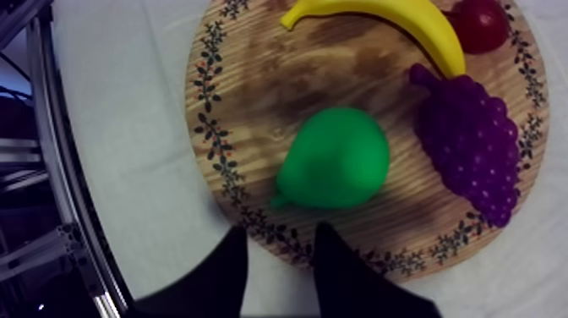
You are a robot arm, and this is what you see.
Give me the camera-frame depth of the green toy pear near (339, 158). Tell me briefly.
19.0 centimetres or so.

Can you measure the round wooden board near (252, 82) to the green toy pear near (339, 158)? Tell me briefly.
My estimate is 10.3 centimetres.

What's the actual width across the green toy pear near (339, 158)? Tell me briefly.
About 6.4 centimetres across.

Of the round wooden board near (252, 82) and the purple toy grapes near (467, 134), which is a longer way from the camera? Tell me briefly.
the round wooden board

